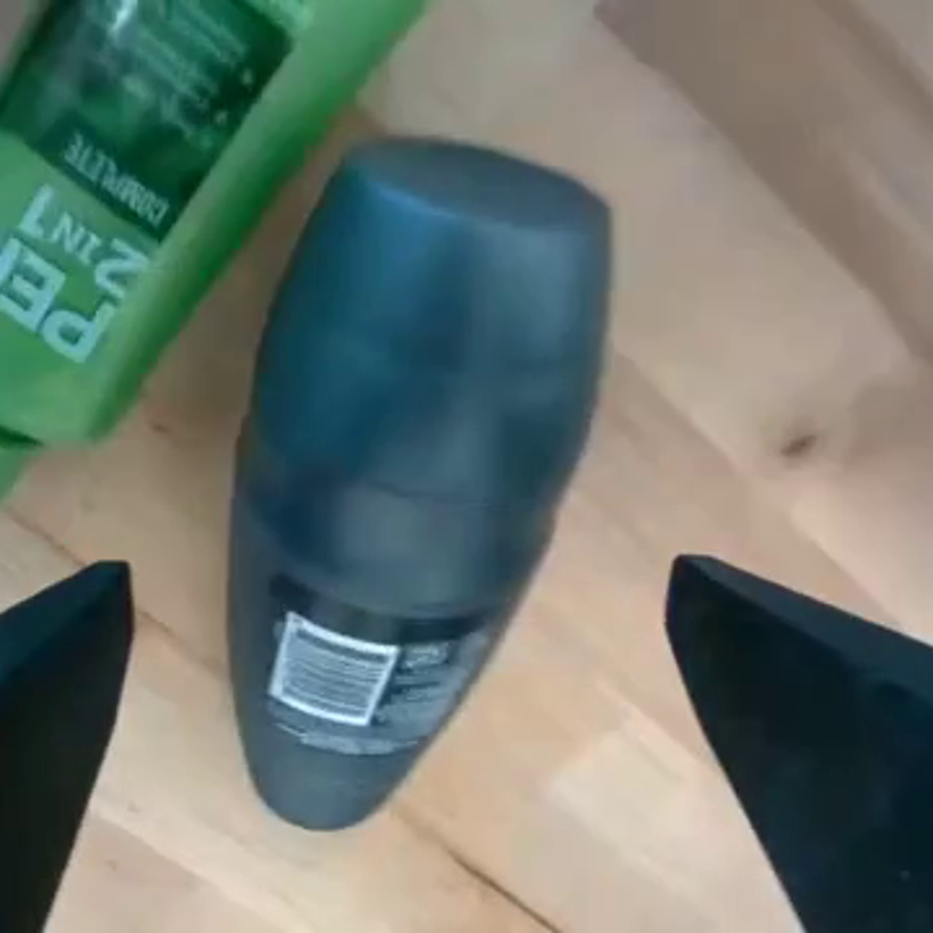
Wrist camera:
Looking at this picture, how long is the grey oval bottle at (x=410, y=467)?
4.4 inches
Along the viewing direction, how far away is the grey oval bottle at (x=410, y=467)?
4.2 inches
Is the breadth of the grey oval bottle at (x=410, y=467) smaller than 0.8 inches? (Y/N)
N
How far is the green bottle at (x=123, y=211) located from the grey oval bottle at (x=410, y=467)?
1.8 inches
